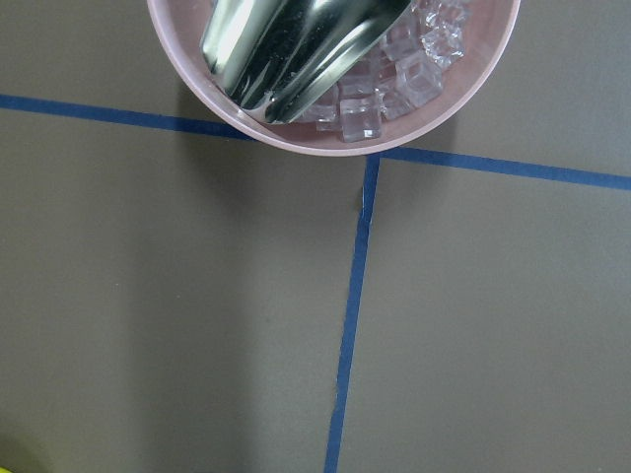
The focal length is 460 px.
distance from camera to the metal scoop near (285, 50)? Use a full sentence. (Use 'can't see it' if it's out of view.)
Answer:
Relative to the camera, the metal scoop near (285, 50) sits at a depth of 10.5 inches.
